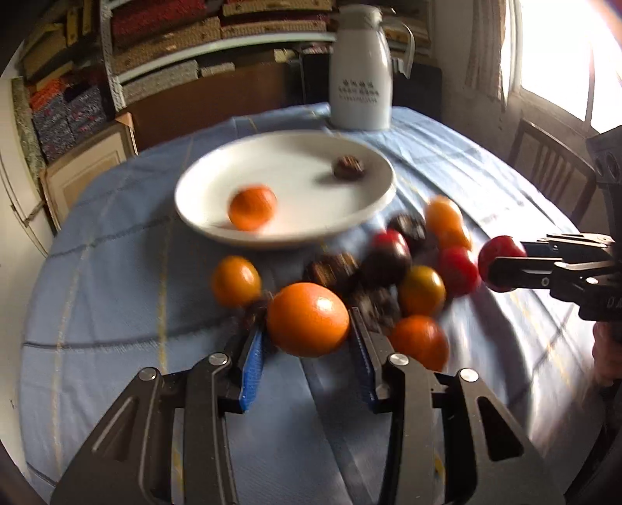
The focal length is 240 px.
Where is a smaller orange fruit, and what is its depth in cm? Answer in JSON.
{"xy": [236, 281], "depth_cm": 15.8}
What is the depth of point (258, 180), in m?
0.299
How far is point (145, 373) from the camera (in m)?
0.062
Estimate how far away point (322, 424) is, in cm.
11.8
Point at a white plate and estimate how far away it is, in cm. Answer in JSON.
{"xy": [318, 206], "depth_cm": 25.3}
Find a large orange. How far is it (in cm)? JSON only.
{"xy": [307, 321], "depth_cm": 9.4}
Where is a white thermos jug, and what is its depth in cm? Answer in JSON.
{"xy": [361, 69], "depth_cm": 35.5}
